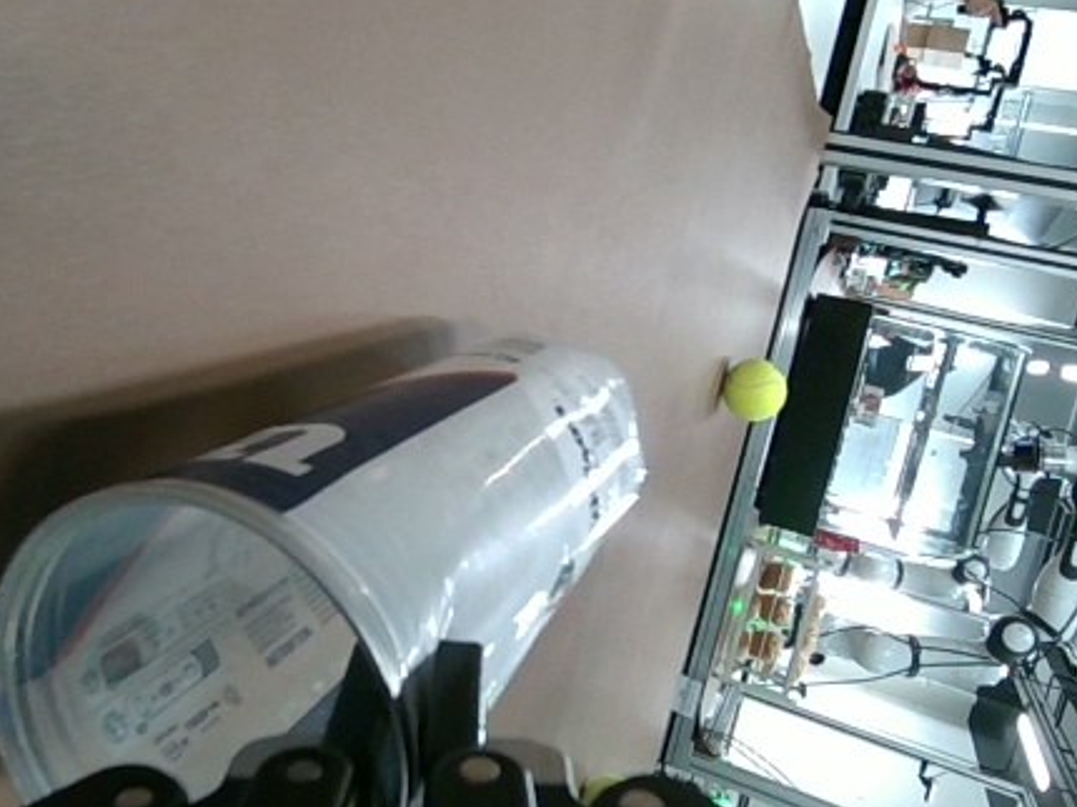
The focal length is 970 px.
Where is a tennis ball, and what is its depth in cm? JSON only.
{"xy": [755, 387], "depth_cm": 103.2}
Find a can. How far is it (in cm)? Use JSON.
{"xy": [181, 620], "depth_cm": 19.9}
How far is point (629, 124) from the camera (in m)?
0.476
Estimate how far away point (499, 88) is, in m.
0.325
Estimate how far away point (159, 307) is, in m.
0.196
